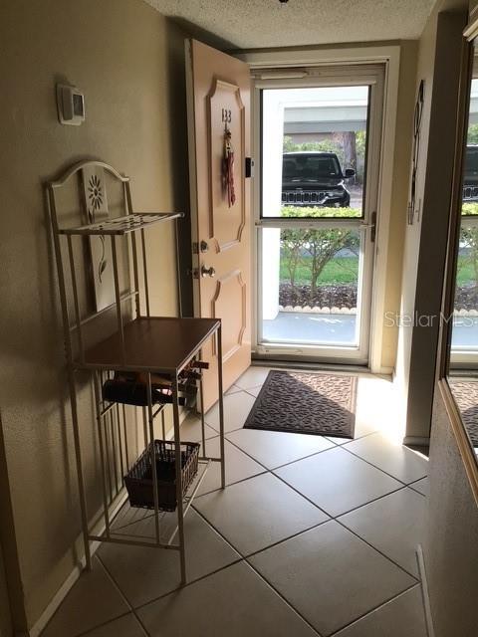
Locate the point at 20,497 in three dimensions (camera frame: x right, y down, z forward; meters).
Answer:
(-0.64, 0.52, 1.58)

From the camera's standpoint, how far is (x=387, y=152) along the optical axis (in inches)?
130

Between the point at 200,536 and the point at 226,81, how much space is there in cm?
233

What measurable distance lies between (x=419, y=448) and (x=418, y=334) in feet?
1.95

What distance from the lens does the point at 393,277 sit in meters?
3.48

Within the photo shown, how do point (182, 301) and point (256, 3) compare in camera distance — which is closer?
point (256, 3)

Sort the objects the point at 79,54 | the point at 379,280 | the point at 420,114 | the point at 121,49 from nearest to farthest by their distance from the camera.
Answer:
the point at 79,54 < the point at 121,49 < the point at 420,114 < the point at 379,280

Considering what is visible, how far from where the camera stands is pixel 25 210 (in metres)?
1.55

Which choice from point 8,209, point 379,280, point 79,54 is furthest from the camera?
point 379,280

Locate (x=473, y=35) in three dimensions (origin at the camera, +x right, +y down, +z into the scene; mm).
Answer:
(631, -762, 1457)

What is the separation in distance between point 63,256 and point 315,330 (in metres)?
2.53

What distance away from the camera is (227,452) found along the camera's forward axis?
2725mm

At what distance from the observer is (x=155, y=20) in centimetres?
248

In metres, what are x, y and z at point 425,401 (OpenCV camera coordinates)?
(0.92, 0.41, 2.67)

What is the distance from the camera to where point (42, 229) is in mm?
1630

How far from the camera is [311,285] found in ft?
12.8

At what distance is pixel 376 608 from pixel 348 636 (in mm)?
156

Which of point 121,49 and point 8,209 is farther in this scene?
point 121,49

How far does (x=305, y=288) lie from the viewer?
3926 mm

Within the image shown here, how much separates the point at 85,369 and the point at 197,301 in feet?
3.63

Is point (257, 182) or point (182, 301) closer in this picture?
point (182, 301)

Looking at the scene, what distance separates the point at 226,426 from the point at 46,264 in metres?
1.62

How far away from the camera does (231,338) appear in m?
3.41
